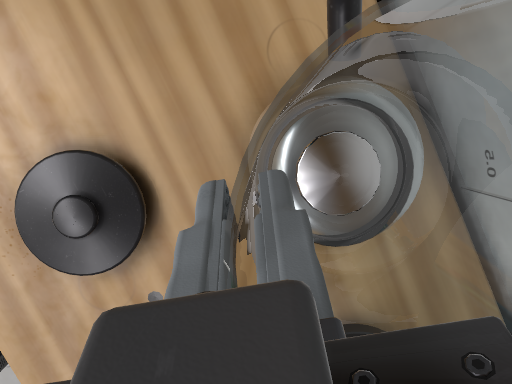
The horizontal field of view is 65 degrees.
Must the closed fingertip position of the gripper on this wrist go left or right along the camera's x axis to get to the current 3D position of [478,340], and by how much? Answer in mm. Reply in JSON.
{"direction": "right", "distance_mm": 39}

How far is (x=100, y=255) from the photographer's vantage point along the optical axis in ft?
1.521

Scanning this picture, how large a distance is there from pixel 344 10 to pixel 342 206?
13.0 centimetres

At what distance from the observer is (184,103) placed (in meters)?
0.463

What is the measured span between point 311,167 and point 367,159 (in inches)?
1.52

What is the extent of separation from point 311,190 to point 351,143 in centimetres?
4.2

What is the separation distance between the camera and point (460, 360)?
0.064 meters

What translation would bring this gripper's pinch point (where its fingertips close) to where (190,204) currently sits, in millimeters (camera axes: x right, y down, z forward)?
(-76, 10, 324)

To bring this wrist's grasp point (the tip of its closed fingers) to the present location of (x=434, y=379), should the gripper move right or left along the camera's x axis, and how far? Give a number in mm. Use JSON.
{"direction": "right", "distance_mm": 30}

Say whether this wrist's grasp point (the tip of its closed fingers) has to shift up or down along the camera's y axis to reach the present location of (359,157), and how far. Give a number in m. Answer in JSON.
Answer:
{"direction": "up", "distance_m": 0.029}

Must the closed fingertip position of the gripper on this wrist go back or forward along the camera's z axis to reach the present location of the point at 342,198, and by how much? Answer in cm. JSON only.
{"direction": "forward", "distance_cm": 11.8}

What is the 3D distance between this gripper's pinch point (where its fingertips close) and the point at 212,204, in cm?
2.5

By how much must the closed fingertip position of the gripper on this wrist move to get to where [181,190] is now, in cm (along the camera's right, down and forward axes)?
(-8.6, -0.7, 32.1)

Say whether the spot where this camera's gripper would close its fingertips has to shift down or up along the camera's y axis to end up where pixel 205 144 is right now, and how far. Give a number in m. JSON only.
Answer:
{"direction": "up", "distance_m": 0.061}

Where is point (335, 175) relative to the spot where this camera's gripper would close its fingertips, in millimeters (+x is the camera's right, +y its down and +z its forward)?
(57, -16, 114)

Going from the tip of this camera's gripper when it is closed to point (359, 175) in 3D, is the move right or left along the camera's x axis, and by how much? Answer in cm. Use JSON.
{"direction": "right", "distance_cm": 7.4}

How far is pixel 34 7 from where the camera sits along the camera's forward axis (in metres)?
0.444

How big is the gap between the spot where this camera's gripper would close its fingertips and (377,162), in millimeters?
148

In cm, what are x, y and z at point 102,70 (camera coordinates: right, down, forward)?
(-17.5, -13.8, 45.6)

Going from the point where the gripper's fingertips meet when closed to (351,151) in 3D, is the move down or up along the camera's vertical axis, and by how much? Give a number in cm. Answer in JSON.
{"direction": "up", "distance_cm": 3.3}
